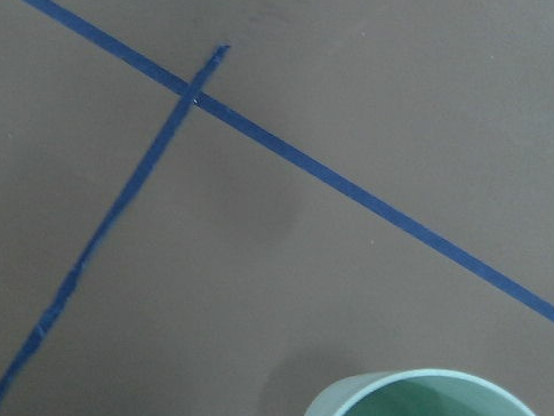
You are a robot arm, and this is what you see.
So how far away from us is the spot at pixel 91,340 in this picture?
Approximately 32.1 cm.
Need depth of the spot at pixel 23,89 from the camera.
Approximately 32.0 cm.
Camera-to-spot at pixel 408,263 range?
Approximately 34.5 cm.
